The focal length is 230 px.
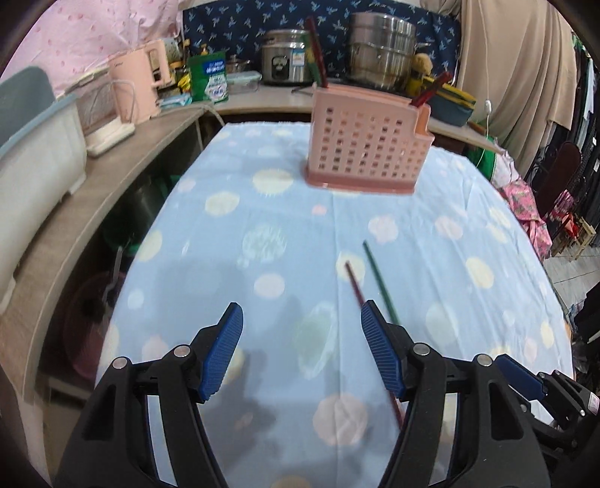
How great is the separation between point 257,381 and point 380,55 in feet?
3.069

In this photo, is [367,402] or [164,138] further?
[164,138]

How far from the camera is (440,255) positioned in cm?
25.8

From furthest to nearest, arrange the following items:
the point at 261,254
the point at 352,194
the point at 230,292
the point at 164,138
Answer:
the point at 164,138 → the point at 352,194 → the point at 261,254 → the point at 230,292

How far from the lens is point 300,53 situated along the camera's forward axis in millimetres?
664

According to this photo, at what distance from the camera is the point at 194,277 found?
8.83 inches

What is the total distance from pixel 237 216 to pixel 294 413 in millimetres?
229

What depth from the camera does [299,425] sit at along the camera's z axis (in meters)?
0.141

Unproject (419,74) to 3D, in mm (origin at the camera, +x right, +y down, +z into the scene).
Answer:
(519, -739, 709)

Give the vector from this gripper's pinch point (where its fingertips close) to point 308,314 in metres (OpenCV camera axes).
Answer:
(0.007, 0.031, 0.077)

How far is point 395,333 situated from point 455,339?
174 mm

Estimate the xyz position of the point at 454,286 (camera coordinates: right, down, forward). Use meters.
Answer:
(0.185, 0.052, 0.229)

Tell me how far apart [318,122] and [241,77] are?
2.145 feet

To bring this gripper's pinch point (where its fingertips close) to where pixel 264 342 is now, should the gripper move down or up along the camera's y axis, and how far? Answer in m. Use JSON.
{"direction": "down", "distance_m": 0.052}

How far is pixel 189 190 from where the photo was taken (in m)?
0.316

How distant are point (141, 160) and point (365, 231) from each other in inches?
15.16

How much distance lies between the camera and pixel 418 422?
40 millimetres

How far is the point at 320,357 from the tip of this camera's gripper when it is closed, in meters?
0.083

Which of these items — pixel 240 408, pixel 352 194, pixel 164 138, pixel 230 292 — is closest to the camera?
pixel 240 408

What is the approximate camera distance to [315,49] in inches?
7.70

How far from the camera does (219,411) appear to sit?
0.142 m

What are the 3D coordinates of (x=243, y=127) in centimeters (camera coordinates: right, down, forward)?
(-13.5, -27.2, 48.4)

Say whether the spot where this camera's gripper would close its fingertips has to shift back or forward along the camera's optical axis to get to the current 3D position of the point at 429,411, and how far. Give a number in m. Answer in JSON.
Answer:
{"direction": "back", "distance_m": 0.088}

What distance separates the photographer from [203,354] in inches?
2.80

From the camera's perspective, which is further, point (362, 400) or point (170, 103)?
point (170, 103)

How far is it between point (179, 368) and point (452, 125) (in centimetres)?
98.0

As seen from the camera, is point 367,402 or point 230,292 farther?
point 230,292
